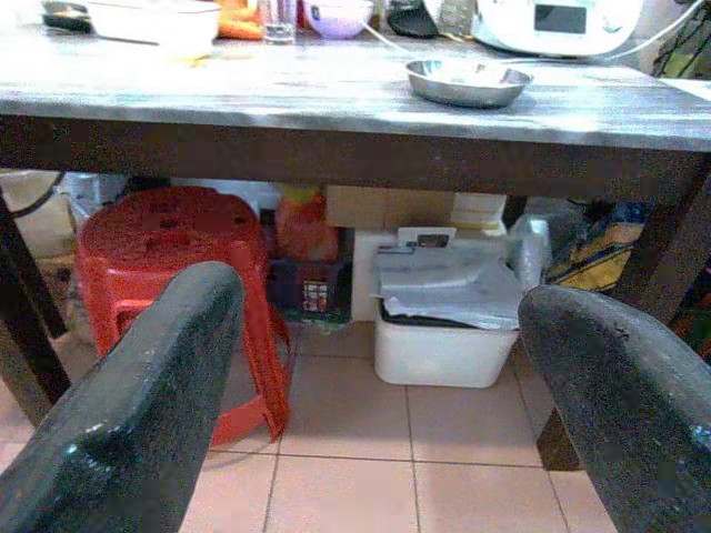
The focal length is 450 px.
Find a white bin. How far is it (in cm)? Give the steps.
Position in the image: (444, 334)
Edge pixels: (375, 348), (504, 363)
Apparent span = sqrt((504 - 375)^2 + (363 - 348)^2) = 130 px
Real span: about 30.5 cm
Distance from the camera = focal length * real span / apparent span = 450 * 30.5 / 130 = 105.6 cm
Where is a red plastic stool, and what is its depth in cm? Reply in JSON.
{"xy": [179, 238], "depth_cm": 74.9}
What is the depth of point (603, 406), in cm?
7.7
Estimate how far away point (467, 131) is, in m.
0.482
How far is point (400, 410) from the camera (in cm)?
105.2
